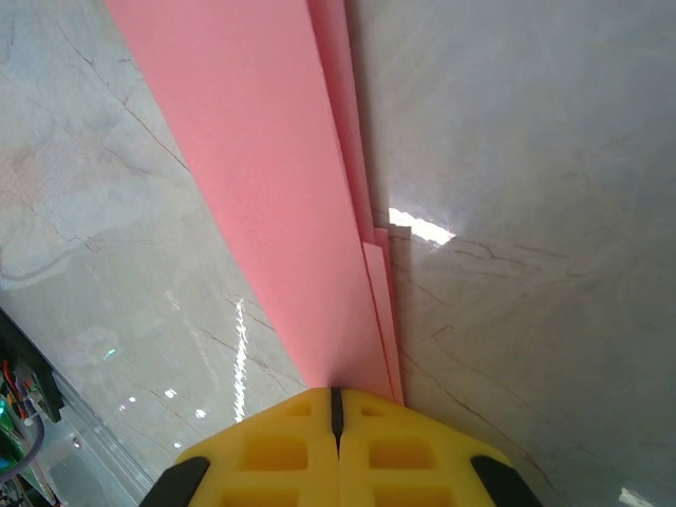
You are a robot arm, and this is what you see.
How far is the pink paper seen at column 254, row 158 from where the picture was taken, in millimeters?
Depth: 79 millimeters.
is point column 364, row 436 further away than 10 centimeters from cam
no
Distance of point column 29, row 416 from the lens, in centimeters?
38.0 centimeters or so.
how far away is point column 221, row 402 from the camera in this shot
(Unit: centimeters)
Roughly 13.7 centimeters.
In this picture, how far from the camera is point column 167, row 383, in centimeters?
It's about 16.3 centimeters away.
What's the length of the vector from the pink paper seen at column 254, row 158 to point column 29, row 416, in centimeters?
roughly 43.6 centimeters
